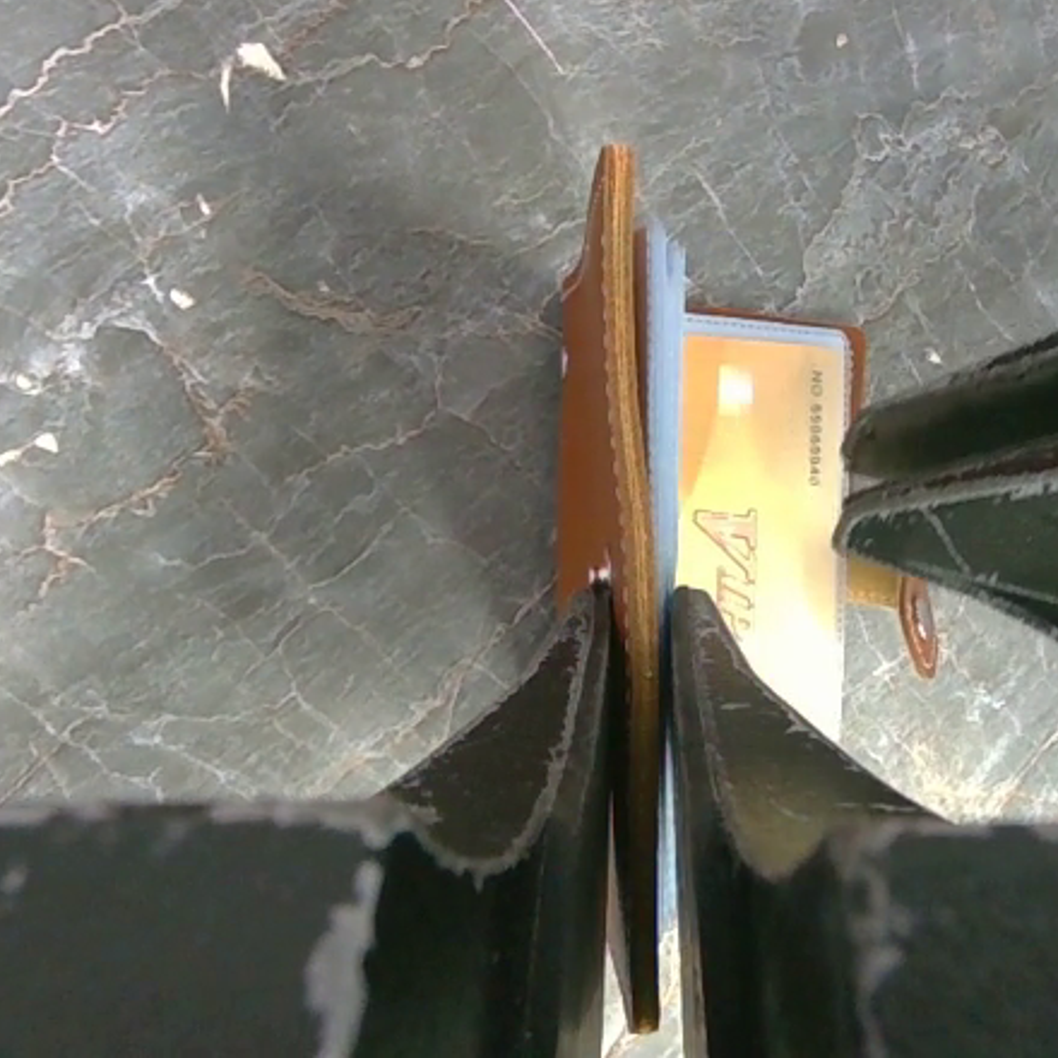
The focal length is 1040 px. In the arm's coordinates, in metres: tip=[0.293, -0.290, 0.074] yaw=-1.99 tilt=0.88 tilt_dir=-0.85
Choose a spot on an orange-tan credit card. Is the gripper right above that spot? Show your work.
Orange-tan credit card: pixel (763, 366)
Going straight down, the gripper lands at: (500, 549)
Offset right in the image ≈ 0.058 m
Offset up in the image ≈ 0.036 m
Image right, in the arm's axes = (cos(yaw), sin(yaw)) = (cos(-1.99), sin(-1.99)) = (-0.407, -0.913)
Image up, in the arm's axes = (-sin(yaw), cos(yaw)) = (0.913, -0.407)
Move = offset right × image right + offset up × image up = 0.058 × (-0.407, -0.913) + 0.036 × (0.913, -0.407) = (0.009, -0.068) m
Goal = tip + move = (0.293, -0.290) + (0.009, -0.068) = (0.302, -0.358) m
Distance to move = √(0.009² + (-0.068)²) = 0.069 m
Lined up (within 0.02 m)? 0.069 ≥ 0.02, so no
